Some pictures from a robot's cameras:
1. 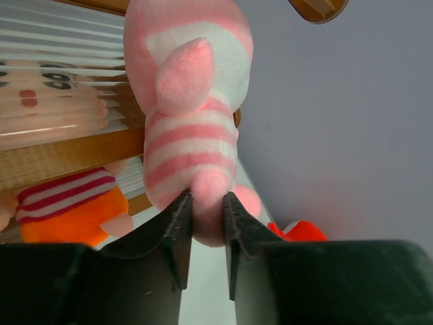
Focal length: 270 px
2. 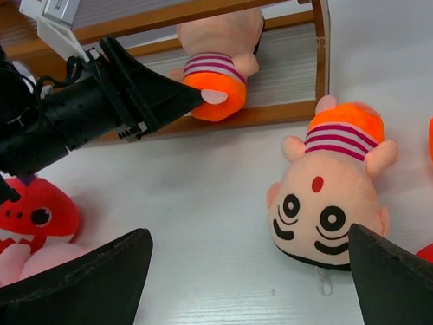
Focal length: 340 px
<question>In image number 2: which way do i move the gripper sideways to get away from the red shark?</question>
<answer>Right.</answer>
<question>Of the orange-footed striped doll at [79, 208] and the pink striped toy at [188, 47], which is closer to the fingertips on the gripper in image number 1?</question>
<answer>The pink striped toy.</answer>
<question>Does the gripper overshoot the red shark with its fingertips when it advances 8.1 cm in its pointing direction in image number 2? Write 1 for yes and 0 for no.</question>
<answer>0</answer>
